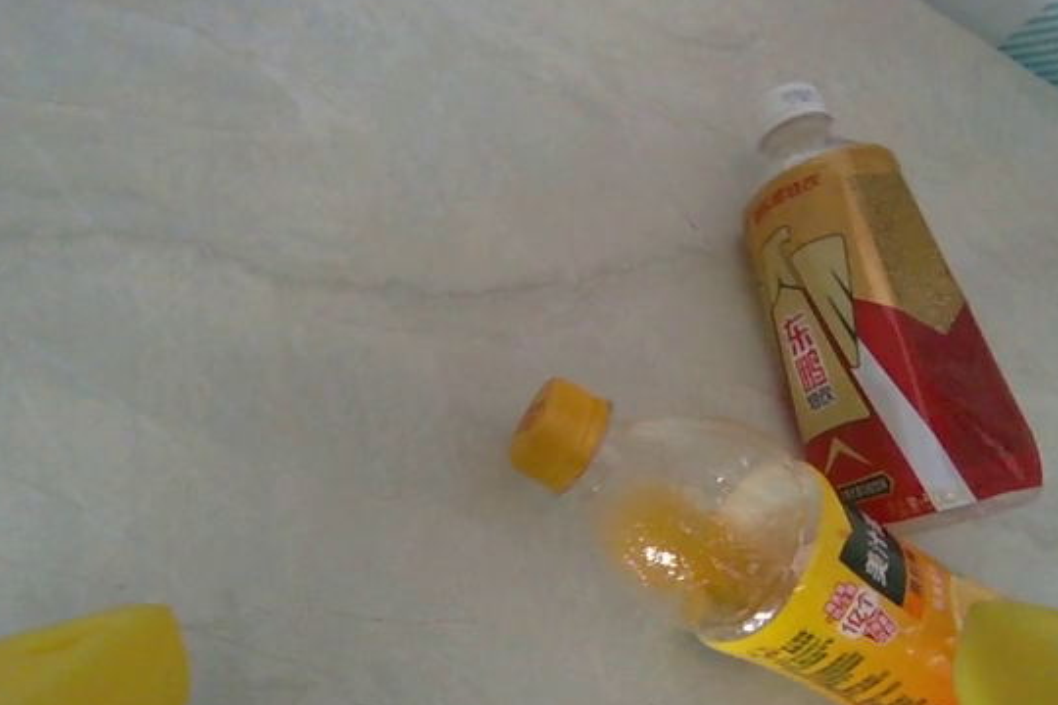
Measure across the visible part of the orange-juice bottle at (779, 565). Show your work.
Actual size ~ 5.7 cm
Endpoints: (721, 649), (834, 489)
Apparent size = sqrt((834 - 721)**2 + (649 - 489)**2) = 196 px
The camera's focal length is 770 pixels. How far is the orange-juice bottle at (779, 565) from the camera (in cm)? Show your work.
Depth = focal length * actual size / apparent size = 770 * 5.7 / 196 = 22.4 cm
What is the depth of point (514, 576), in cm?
23.7
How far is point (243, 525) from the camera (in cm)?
21.1
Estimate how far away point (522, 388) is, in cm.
26.3
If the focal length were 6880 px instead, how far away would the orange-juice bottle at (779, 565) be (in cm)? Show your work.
Depth = focal length * actual size / apparent size = 6880 * 5.7 / 196 = 200.1 cm
